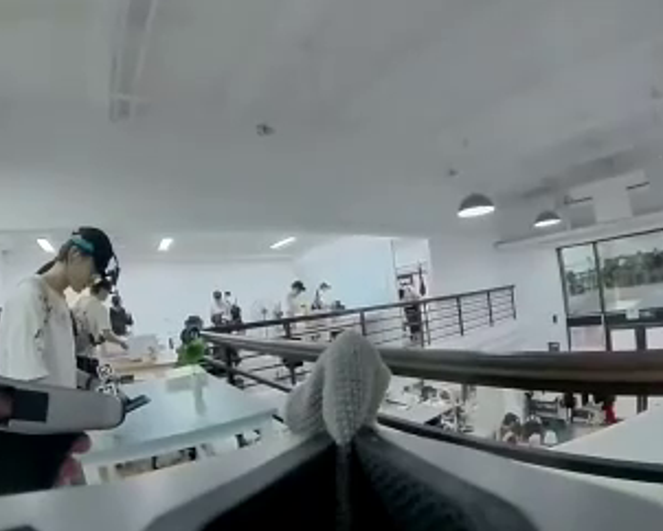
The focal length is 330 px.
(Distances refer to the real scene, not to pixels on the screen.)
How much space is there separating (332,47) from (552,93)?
8.494ft

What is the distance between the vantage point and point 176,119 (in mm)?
3034

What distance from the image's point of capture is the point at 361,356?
109mm

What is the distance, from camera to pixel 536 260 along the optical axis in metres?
5.860

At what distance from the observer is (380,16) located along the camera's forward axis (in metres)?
2.337

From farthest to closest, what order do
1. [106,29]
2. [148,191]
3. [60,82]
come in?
[148,191], [60,82], [106,29]

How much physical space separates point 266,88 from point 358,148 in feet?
4.511

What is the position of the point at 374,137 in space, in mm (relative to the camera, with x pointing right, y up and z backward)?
(521, 1586, -3917)

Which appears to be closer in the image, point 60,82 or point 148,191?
point 60,82

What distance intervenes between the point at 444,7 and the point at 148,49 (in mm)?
2457

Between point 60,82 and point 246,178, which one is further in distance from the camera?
point 246,178

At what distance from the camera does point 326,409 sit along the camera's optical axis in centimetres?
10.2

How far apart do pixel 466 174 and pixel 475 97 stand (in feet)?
4.967

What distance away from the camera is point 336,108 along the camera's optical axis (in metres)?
3.389

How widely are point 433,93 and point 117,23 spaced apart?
9.873ft

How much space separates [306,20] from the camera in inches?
91.18

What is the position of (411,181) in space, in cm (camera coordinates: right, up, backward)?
(110.4, 117.4, -443.5)

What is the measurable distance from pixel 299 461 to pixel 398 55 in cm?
340.1

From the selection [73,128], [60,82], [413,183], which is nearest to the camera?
[60,82]

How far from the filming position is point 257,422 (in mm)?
1256

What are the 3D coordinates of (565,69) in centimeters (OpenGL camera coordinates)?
(246.4, 210.6, -277.3)

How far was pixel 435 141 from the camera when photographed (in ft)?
13.431
